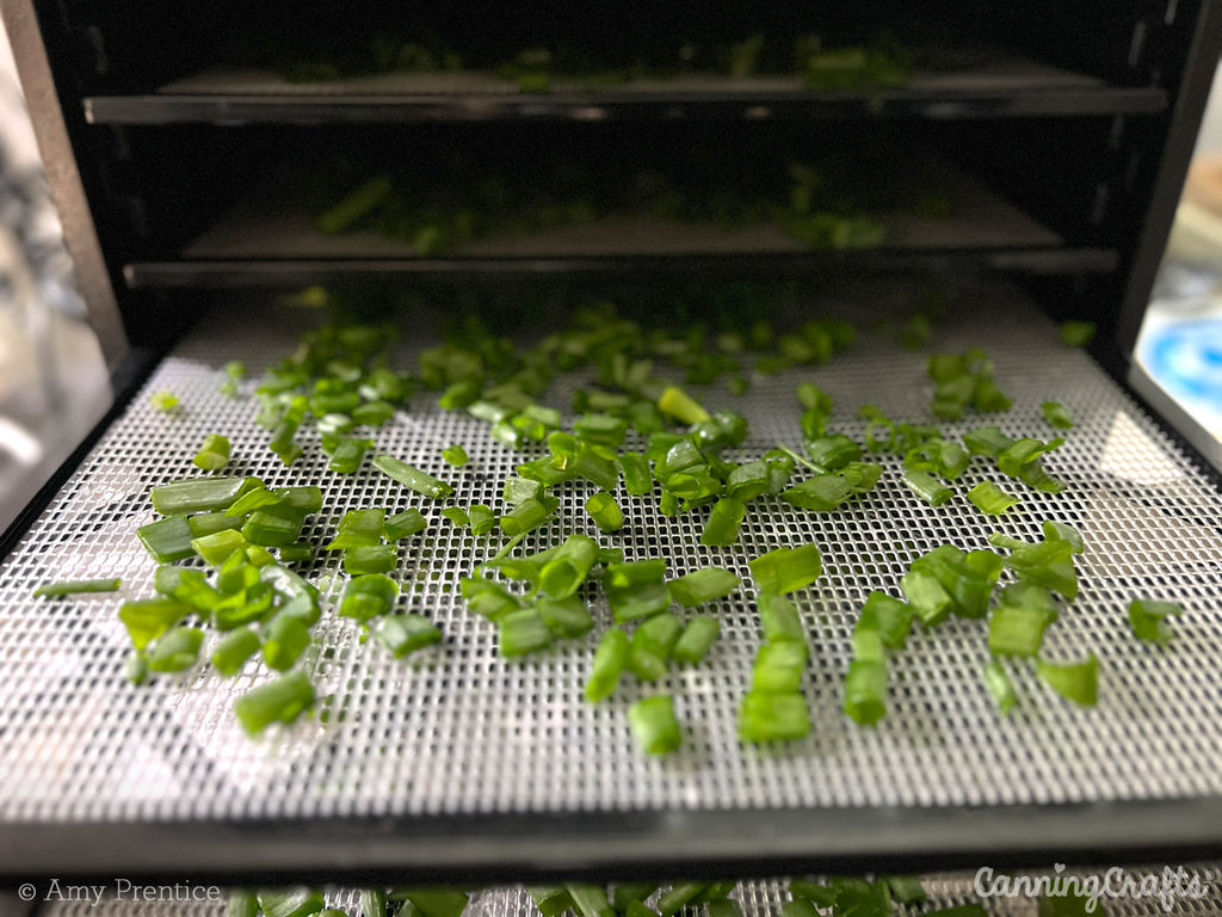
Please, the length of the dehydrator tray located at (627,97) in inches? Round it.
13 inches
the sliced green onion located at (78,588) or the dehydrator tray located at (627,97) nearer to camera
the sliced green onion
